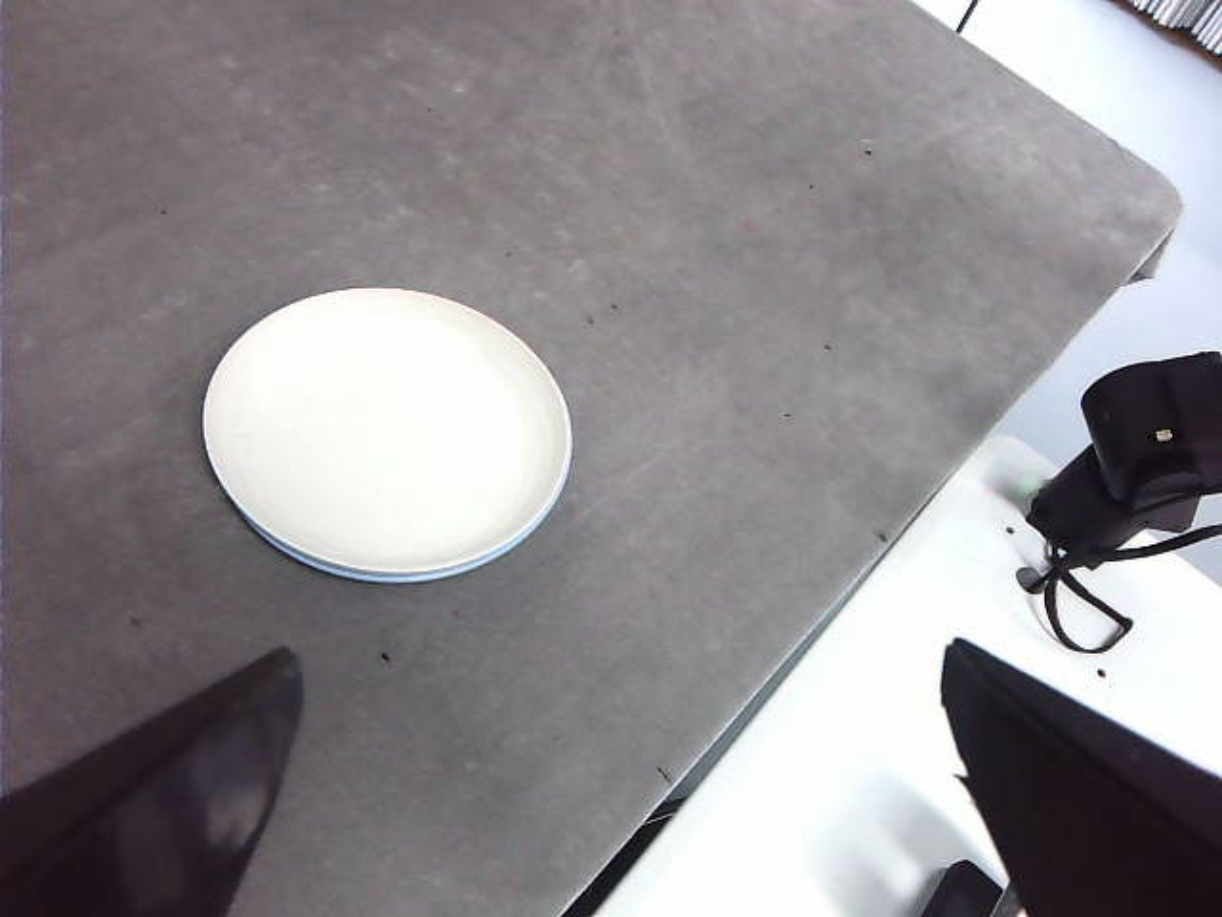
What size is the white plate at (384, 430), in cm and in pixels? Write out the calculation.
True size ≈ 20.8 cm
Edge pixels: (203, 435), (571, 435)
Size in the image = 571 - 203 = 368 px
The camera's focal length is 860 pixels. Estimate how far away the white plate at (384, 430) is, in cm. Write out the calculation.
Depth = focal length * true size / size in the image = 860 * 20.8 / 368 = 48.6 cm
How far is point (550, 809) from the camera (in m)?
0.433
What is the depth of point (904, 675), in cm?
51.6
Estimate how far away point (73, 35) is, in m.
0.661
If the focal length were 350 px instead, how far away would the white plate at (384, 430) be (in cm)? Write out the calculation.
Depth = focal length * true size / size in the image = 350 * 20.8 / 368 = 19.8 cm
